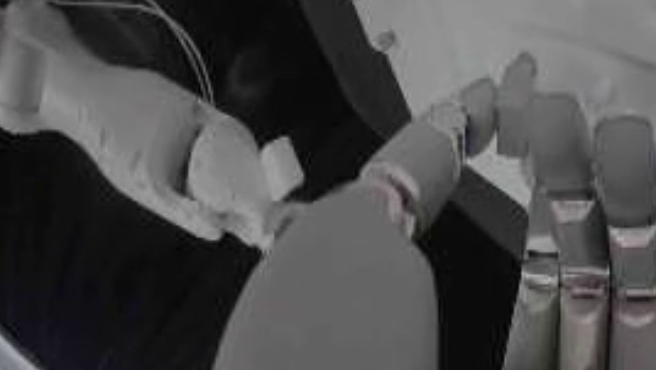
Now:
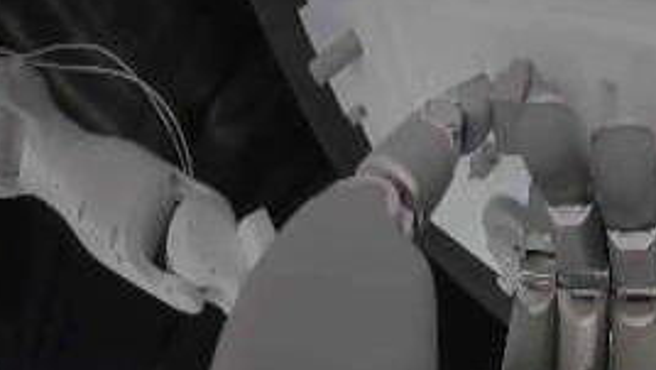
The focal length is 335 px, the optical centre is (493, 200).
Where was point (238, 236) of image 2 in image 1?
[260, 163]
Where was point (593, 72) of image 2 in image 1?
out of view
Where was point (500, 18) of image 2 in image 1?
out of view
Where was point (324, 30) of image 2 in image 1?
out of view
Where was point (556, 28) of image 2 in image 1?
out of view
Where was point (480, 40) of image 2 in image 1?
out of view
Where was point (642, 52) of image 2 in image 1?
out of view
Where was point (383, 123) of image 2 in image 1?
[413, 47]
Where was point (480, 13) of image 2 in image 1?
out of view
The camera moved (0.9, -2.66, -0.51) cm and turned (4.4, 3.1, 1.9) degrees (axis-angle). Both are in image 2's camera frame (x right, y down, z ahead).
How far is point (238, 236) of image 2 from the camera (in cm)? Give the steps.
Same point in image 1: (260, 163)
Lens distortion: too large to triangulate
Depth by eye ≈ 28.1 cm
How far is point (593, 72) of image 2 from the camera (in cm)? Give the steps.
Same point in image 1: out of view, so can't triangulate
Depth by eye ≈ 11.1 cm
